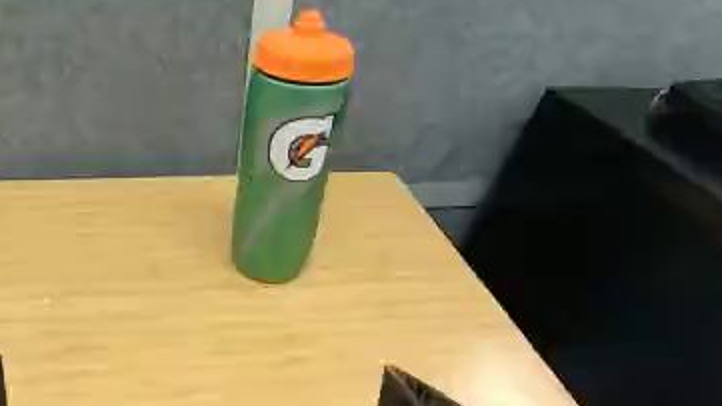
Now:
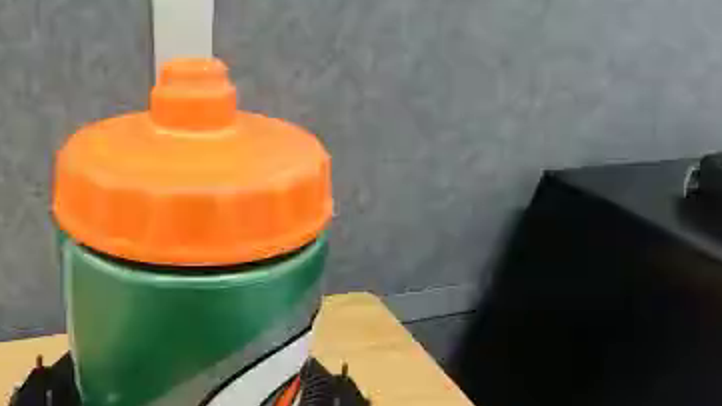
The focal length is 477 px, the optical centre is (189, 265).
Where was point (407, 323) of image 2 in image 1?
[428, 209]
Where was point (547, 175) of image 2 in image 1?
[548, 91]
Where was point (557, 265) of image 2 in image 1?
[543, 163]
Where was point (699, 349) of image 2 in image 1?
[624, 219]
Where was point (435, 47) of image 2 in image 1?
out of view
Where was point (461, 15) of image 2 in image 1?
out of view
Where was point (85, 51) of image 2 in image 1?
out of view
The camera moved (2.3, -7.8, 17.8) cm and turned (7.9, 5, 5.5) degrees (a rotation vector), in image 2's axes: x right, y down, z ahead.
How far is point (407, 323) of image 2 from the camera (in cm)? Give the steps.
Same point in image 1: (428, 209)
Lens distortion: small
Without the rotation = (428, 209) rotated by (-7.9, -5, -5.5) degrees = (373, 256)
Parallax in y = 256 - 323 = -67 px
Pixels from centre = 256 - 265 = -9 px
Depth = (focal length · move down - pixels from centre · move ahead) / parallax = (477 · (-7.8) - (-9) · 17.8) / (-67) = (-3720.6 - (-160.2)) / (-67) = -3560.4 / (-67) = 53.1 cm
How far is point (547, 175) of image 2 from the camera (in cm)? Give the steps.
Same point in image 1: (548, 91)
Lens distortion: small
Without the rotation = (548, 91) rotated by (-7.9, -5, -5.5) degrees = (460, 142)
Parallax in x = 460 - 547 = -87 px
Pixels from centre = 460 - 189 = 271 px
Depth = (focal length · move right - pixels from centre · move ahead) / parallax = (477 · 2.3 - 271 · 17.8) / (-87) = (1097.1 - 4823.8) / (-87) = -3726.7 / (-87) = 42.8 cm
